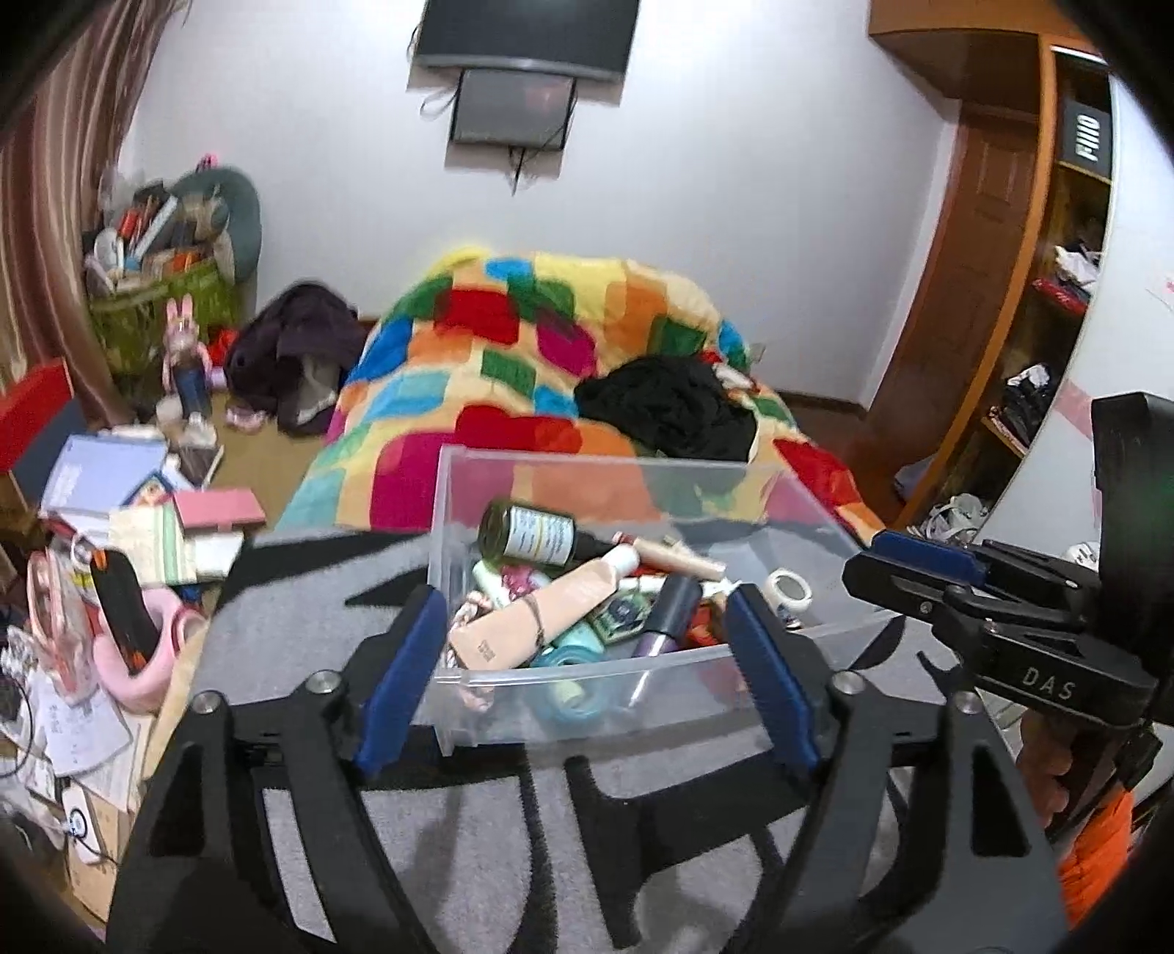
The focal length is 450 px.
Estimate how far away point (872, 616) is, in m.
0.20
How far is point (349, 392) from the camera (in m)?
0.69
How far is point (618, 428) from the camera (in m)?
0.67
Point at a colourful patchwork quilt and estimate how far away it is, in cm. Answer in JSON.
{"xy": [478, 359], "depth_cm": 70.3}
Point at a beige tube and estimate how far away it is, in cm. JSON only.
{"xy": [499, 641], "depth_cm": 20.6}
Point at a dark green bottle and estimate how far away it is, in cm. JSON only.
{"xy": [519, 531], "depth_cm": 25.9}
